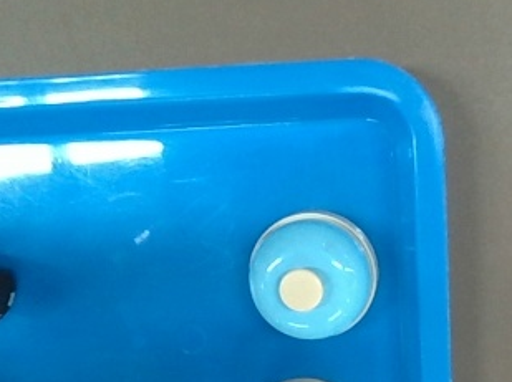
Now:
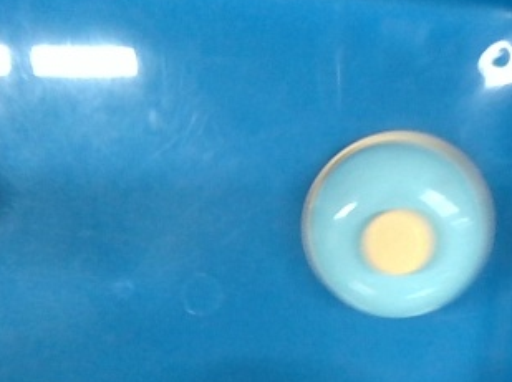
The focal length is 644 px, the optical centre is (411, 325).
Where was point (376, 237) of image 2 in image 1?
[288, 288]
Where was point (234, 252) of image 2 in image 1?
[210, 307]
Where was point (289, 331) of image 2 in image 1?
[255, 357]
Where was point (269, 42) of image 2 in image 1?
[211, 164]
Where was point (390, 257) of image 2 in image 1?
[298, 300]
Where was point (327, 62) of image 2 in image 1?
[252, 171]
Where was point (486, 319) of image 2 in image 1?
[391, 332]
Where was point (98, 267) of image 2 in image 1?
[120, 329]
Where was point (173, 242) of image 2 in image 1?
[168, 305]
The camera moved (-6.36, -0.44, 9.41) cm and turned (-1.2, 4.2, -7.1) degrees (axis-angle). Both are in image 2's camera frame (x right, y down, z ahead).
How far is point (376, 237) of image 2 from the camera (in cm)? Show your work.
In image 1: (288, 288)
Lens distortion: small
Without the rotation = (288, 288) rotated by (1.2, -4.2, 7.1) degrees = (245, 256)
Parallax in x = 245 − 376 = -131 px
Pixels from centre = 245 − 411 = -166 px
Depth = (focal length × move right − pixels from centre × move ahead) ÷ parallax = (644 × (-6.36) − (-166) × 9.41) ÷ (-131) = (-4095.84 − (-1562.06)) ÷ (-131) = -2533.78 ÷ (-131) = 19.3 cm
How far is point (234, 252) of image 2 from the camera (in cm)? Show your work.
In image 1: (210, 307)
Lens distortion: small
Without the rotation = (210, 307) rotated by (1.2, -4.2, 7.1) degrees = (161, 265)
Parallax in x = 161 − 234 = -73 px
Pixels from centre = 161 − 411 = -250 px
Depth = (focal length × move right − pixels from centre × move ahead) ÷ parallax = (644 × (-6.36) − (-250) × 9.41) ÷ (-73) = (-4095.84 − (-2352.5)) ÷ (-73) = -1743.34 ÷ (-73) = 23.9 cm
